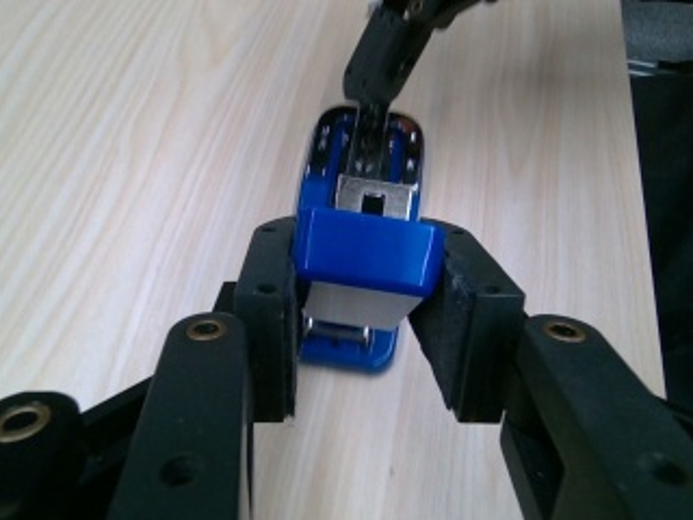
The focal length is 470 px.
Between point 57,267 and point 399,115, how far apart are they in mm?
175

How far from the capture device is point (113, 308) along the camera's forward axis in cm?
20.0

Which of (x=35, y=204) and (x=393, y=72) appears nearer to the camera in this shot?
(x=393, y=72)

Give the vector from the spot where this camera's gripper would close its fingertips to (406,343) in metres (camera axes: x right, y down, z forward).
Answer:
(0.020, 0.033, 0.089)

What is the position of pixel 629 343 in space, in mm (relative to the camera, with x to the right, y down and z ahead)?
(122, 36, 207)

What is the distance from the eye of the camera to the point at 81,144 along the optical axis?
0.790ft

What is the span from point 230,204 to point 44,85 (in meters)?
0.139

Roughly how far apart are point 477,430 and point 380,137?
0.132 meters

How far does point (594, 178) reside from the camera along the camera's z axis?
248mm

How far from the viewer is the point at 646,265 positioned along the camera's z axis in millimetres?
225

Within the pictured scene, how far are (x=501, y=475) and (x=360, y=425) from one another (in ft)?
0.182

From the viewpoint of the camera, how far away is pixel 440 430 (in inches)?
7.29

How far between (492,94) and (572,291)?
12.4cm

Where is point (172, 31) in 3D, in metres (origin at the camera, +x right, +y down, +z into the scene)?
(-0.107, -0.141, 0.284)

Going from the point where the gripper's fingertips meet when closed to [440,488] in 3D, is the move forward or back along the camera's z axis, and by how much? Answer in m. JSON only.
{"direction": "forward", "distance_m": 0.063}

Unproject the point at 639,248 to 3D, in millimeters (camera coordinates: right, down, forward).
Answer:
(140, -6, 230)

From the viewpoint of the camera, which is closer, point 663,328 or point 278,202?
point 278,202

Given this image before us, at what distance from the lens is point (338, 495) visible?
0.566ft

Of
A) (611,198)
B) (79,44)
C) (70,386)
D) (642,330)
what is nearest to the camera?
(70,386)

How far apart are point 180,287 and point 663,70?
139.9 centimetres

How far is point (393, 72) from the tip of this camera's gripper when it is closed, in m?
0.122

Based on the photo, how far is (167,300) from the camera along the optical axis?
0.667ft

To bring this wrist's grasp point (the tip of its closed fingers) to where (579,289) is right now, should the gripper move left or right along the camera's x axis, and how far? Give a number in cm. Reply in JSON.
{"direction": "right", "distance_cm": 10.0}

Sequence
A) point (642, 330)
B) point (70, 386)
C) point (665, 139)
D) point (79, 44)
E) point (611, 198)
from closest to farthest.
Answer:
point (70, 386)
point (642, 330)
point (611, 198)
point (79, 44)
point (665, 139)

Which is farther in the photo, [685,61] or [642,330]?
[685,61]

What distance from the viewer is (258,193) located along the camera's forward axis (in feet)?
0.761

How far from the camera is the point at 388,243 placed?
0.083 m
